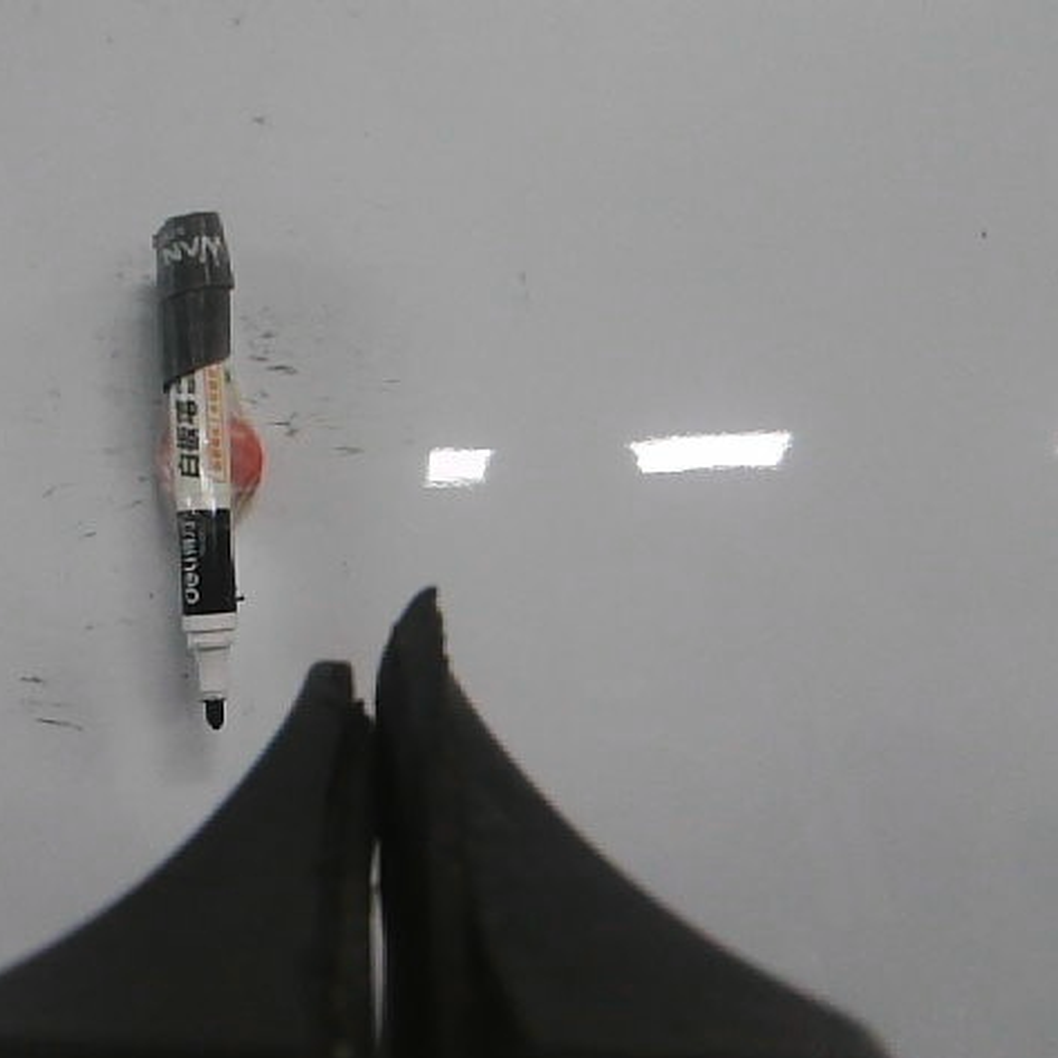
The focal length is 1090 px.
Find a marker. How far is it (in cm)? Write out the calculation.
Pixel: (195, 278)
Opposite edges: (190, 216), (222, 722)
Size in the image = √((222 - 190)² + (722 - 216)²) = 507 px
Physical size ≈ 13.8 cm
Distance = focal length · physical size / size in the image = 1090 · 13.8 / 507 = 29.7 cm
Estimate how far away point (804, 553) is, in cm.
32.4
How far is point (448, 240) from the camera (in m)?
0.33
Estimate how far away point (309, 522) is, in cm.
31.8
